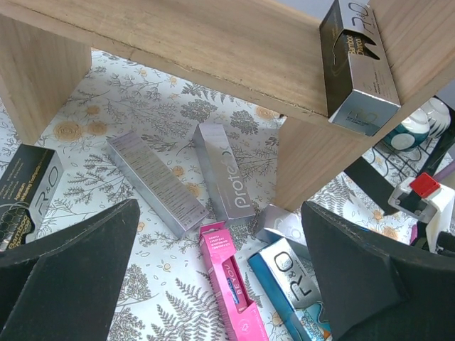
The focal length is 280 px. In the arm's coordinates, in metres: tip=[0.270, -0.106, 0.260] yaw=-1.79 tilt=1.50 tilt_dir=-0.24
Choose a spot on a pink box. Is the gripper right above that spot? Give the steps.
Pink box: at (231, 284)
Where the gripper would land: (158, 296)
Error right in the picture ~ 0.083 m
Error up in the picture ~ 0.014 m
Picture right, in the arm's axes = (cos(yaw), sin(yaw)) = (cos(-1.79), sin(-1.79)) = (-0.217, -0.976)
Picture up, in the arm's axes = (-sin(yaw), cos(yaw)) = (0.976, -0.217)
Move = error right * picture right + error up * picture up = 0.083 * (-0.217, -0.976) + 0.014 * (0.976, -0.217) = (-0.004, -0.084) m
Goal = tip + move = (0.270, -0.106) + (-0.004, -0.084) = (0.266, -0.190) m
Distance to move = sqrt((-0.004)**2 + (-0.084)**2) = 0.084 m
Lined up (within 0.02 m)? 0.084 >= 0.02, so no
